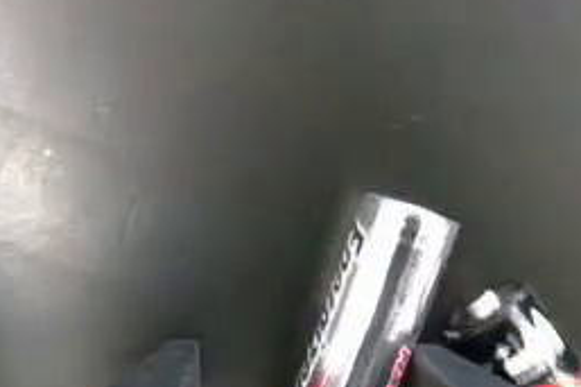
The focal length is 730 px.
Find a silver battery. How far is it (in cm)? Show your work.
Position in the image: (356, 360)
Opposite edges: (307, 349), (398, 384)
Apparent size = sqrt((398 - 307)^2 + (384 - 349)^2) = 97 px
Actual size ≈ 1.4 cm
Depth = focal length * actual size / apparent size = 730 * 1.4 / 97 = 10.5 cm
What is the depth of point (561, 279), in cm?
11.8
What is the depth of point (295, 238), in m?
0.117
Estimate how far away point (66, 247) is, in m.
0.117
